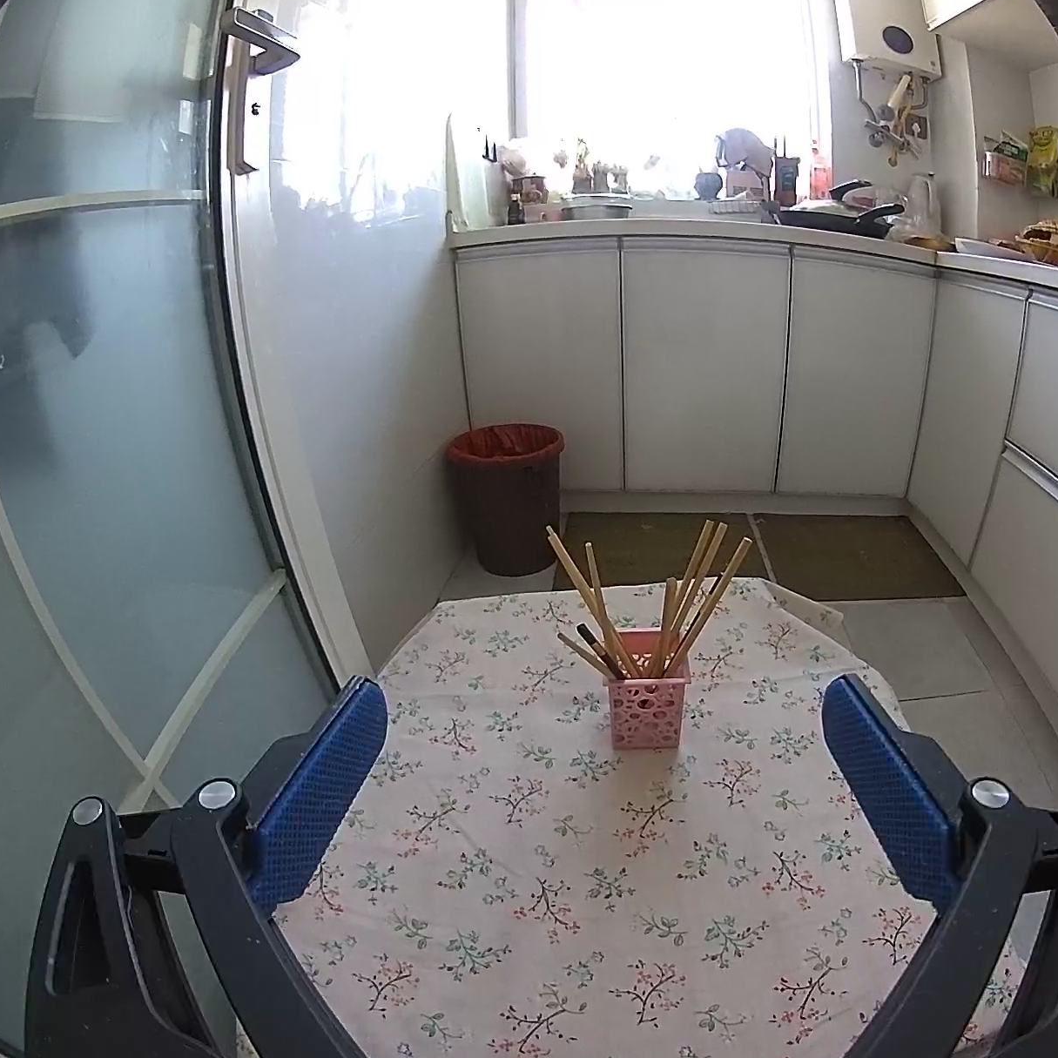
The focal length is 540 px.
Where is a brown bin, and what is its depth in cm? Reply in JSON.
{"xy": [503, 465], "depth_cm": 108.7}
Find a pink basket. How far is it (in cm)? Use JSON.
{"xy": [649, 709], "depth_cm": 48.0}
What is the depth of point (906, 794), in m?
0.074
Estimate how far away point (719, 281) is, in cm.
113.6
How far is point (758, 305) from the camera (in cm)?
115.7
